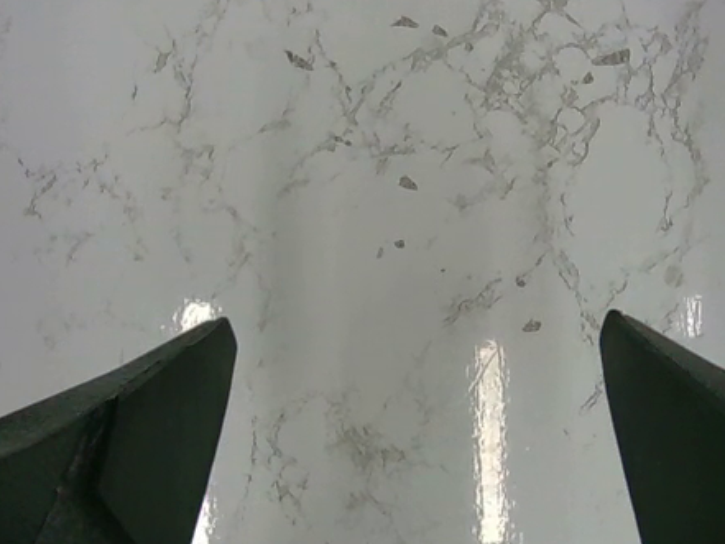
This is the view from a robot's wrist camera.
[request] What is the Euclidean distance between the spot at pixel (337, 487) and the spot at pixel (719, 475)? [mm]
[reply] 268 mm
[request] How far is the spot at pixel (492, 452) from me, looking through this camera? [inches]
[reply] 13.5 in
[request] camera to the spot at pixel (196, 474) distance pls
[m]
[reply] 0.129 m
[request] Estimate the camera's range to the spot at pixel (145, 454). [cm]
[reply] 10.6 cm
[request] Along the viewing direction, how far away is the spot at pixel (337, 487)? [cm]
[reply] 33.5 cm
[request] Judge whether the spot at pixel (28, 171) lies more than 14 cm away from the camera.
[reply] yep
